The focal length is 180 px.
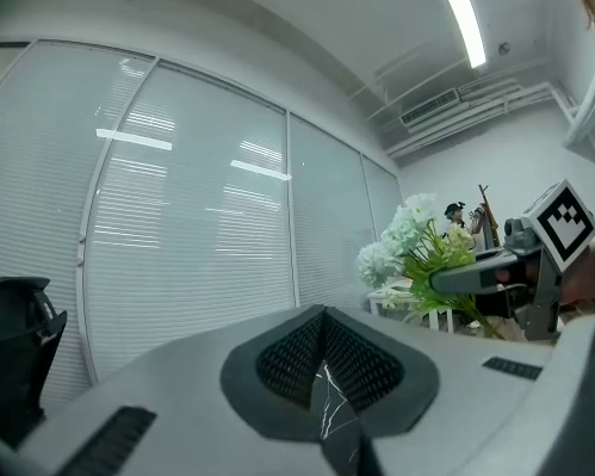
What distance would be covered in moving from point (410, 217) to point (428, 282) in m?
0.09

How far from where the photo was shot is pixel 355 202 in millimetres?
1739

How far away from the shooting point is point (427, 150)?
247.0 centimetres

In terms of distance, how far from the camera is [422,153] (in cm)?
253.5

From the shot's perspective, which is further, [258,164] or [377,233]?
[377,233]

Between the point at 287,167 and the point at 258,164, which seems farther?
the point at 287,167

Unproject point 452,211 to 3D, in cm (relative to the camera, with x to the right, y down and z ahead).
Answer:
(200.5, -31.0, 181.4)

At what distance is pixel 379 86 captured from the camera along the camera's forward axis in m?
2.00

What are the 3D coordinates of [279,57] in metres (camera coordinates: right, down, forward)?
(-0.276, -2.004, 1.474)

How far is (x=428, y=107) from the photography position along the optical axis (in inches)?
70.82

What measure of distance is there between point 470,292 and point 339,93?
9.788 feet

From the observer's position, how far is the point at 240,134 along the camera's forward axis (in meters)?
1.08

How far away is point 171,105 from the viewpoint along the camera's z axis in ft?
2.62

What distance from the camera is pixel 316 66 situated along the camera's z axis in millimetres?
1893

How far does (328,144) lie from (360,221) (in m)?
0.85

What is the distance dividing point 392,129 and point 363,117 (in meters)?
0.72

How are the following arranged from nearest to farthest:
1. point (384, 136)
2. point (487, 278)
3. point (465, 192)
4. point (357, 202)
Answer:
point (487, 278) < point (357, 202) < point (465, 192) < point (384, 136)

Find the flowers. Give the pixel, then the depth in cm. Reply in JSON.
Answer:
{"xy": [402, 248], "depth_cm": 18.8}
